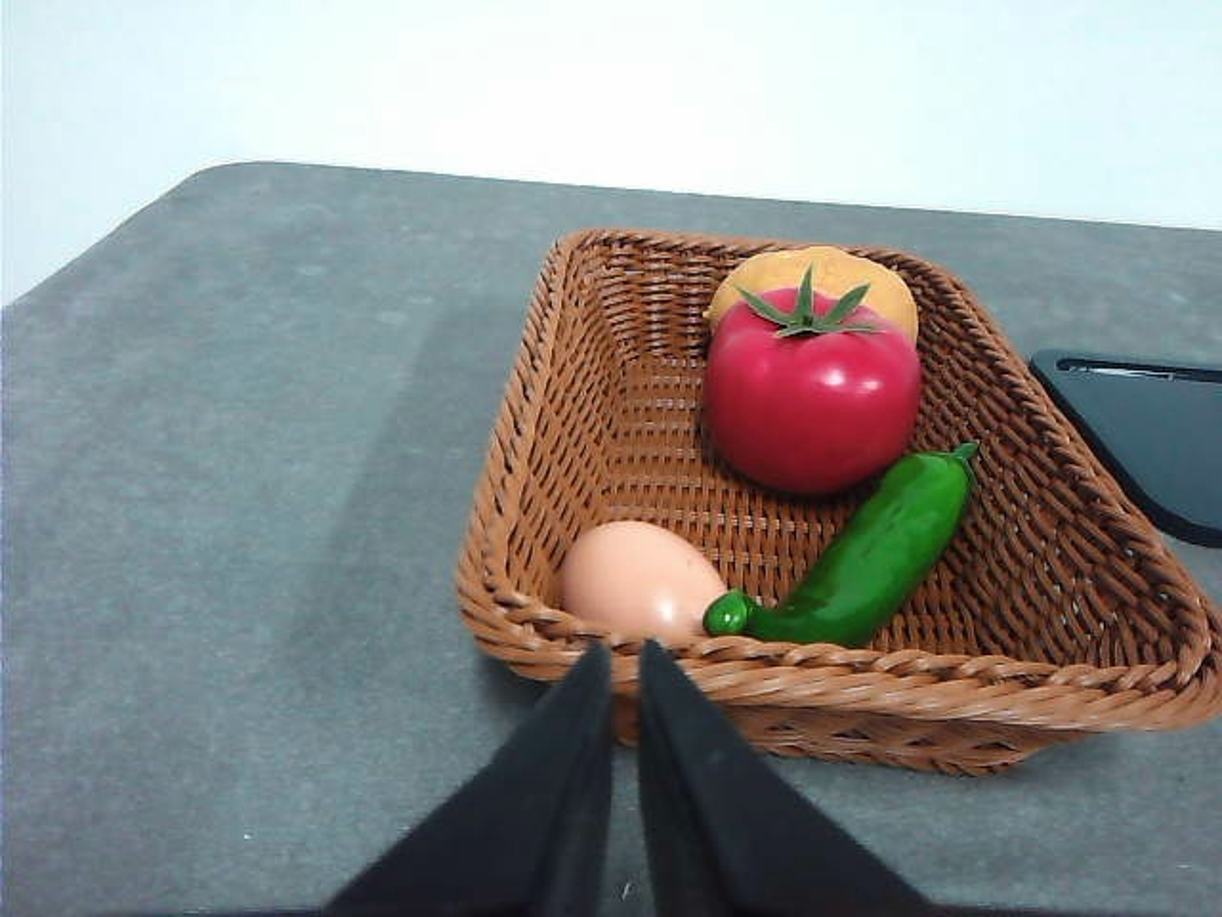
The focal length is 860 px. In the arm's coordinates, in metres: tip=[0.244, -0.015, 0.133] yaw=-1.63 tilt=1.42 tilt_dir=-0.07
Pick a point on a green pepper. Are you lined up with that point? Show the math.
Green pepper: pixel (871, 554)
Where the gripper would land if lowered vertically: below the image
Offset right in the image ≈ 0.081 m
Offset up in the image ≈ 0.133 m
Image right, in the arm's axes = (cos(yaw), sin(yaw)) = (cos(-1.63), sin(-1.63)) = (-0.059, -0.998)
Image up, in the arm's axes = (-sin(yaw), cos(yaw)) = (0.998, -0.059)
Move = offset right · image right + offset up · image up = 0.081 · (-0.059, -0.998) + 0.133 · (0.998, -0.059) = (0.128, -0.089) m
New position = tip + move = (0.244, -0.015) + (0.128, -0.089) = (0.372, -0.104) m
Distance to move = √(0.128² + (-0.089)²) = 0.156 m
Lined up (within 0.02 m)? 0.156 ≥ 0.02, so no
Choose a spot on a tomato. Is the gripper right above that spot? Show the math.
Tomato: pixel (814, 396)
Where the gripper would land if lowered vertically: below the image
Offset right in the image ≈ 0.067 m
Offset up in the image ≈ 0.182 m
Image right, in the arm's axes = (cos(yaw), sin(yaw)) = (cos(-1.63), sin(-1.63)) = (-0.059, -0.998)
Image up, in the arm's axes = (-sin(yaw), cos(yaw)) = (0.998, -0.059)
Move = offset right · image right + offset up · image up = 0.067 · (-0.059, -0.998) + 0.182 · (0.998, -0.059) = (0.178, -0.078) m
New position = tip + move = (0.244, -0.015) + (0.178, -0.078) = (0.422, -0.093) m
Distance to move = √(0.178² + (-0.078)²) = 0.194 m
Lined up (within 0.02 m)? 0.194 ≥ 0.02, so no
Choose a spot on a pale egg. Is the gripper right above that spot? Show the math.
Pale egg: pixel (642, 581)
Where the gripper would land if lowered vertically: below the image
Offset right in the image ≈ 0.007 m
Offset up in the image ≈ 0.100 m
Image right, in the arm's axes = (cos(yaw), sin(yaw)) = (cos(-1.63), sin(-1.63)) = (-0.059, -0.998)
Image up, in the arm's axes = (-sin(yaw), cos(yaw)) = (0.998, -0.059)
Move = offset right · image right + offset up · image up = 0.007 · (-0.059, -0.998) + 0.100 · (0.998, -0.059) = (0.099, -0.013) m
New position = tip + move = (0.244, -0.015) + (0.099, -0.013) = (0.343, -0.028) m
Distance to move = √(0.099² + (-0.013)²) = 0.100 m
Lined up (within 0.02 m)? 0.100 ≥ 0.02, so no
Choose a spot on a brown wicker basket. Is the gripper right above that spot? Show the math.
Brown wicker basket: pixel (571, 381)
Where the gripper would land if lowered vertically: below the image
Offset right in the image ≈ -0.019 m
Offset up in the image ≈ 0.217 m
Image right, in the arm's axes = (cos(yaw), sin(yaw)) = (cos(-1.63), sin(-1.63)) = (-0.059, -0.998)
Image up, in the arm's axes = (-sin(yaw), cos(yaw)) = (0.998, -0.059)
Move = offset right · image right + offset up · image up = -0.019 · (-0.059, -0.998) + 0.217 · (0.998, -0.059) = (0.218, 0.006) m
New position = tip + move = (0.244, -0.015) + (0.218, 0.006) = (0.462, -0.009) m
Distance to move = √(0.218² + 0.006²) = 0.218 m
Lined up (within 0.02 m)? 0.218 ≥ 0.02, so no
